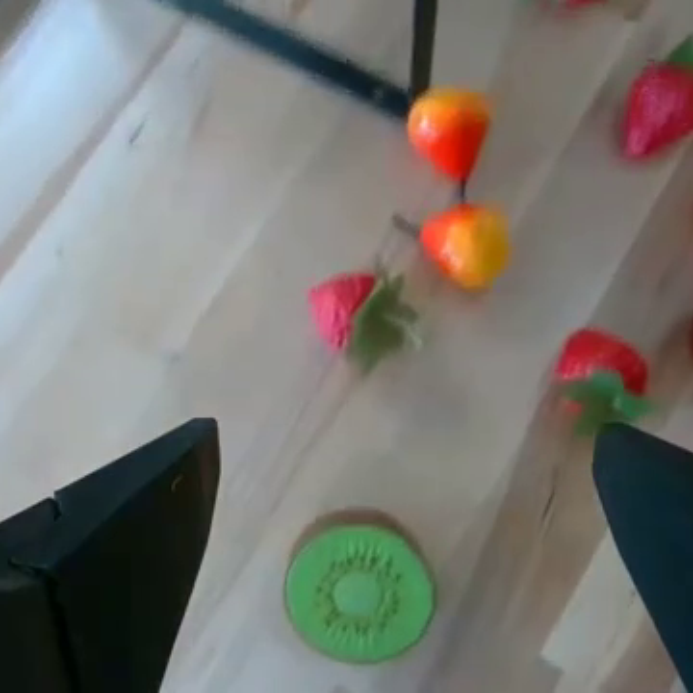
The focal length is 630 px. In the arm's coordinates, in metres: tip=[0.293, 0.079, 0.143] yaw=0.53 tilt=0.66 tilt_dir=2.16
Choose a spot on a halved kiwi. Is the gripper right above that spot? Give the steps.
Halved kiwi: at (360, 590)
Spot straight below the gripper: (396, 512)
Error right in the image: about -0.012 m
Error up in the image: about -0.027 m
Image right, in the arm's axes = (cos(yaw), sin(yaw)) = (cos(0.53), sin(0.53)) = (0.863, 0.506)
Image up, in the arm's axes = (-sin(yaw), cos(yaw)) = (-0.506, 0.863)
Move = error right * image right + error up * image up = -0.012 * (0.863, 0.506) + (-0.027) * (-0.506, 0.863) = (0.003, -0.029) m
Target = tip + move = (0.293, 0.079) + (0.003, -0.029) = (0.296, 0.050) m
Distance to move = sqrt(0.003^2 + (-0.029)^2) = 0.029 m
Lined up (within 0.02 m)? 0.029 >= 0.02, so no
